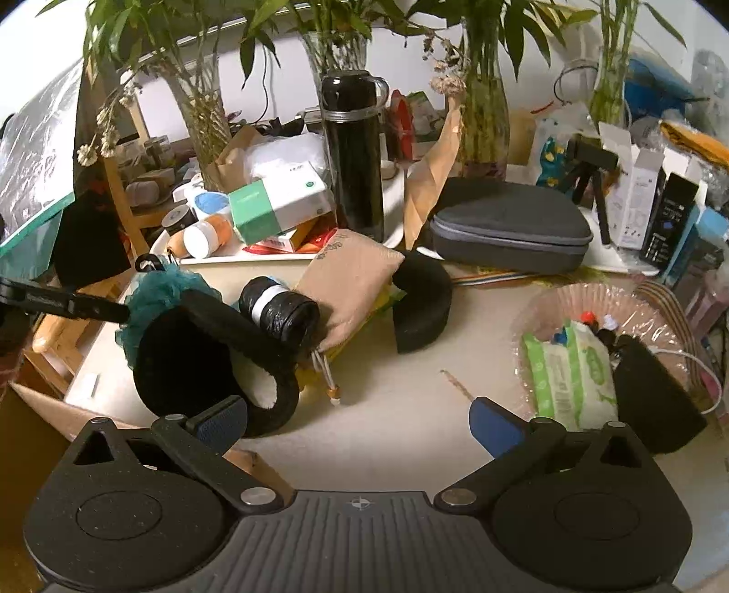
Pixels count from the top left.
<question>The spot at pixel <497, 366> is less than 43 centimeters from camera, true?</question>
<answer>yes</answer>
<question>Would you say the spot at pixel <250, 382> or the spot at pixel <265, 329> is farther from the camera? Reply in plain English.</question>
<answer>The spot at pixel <250, 382>.</answer>
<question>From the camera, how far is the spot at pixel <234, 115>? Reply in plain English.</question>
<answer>The depth is 93 centimeters.</answer>
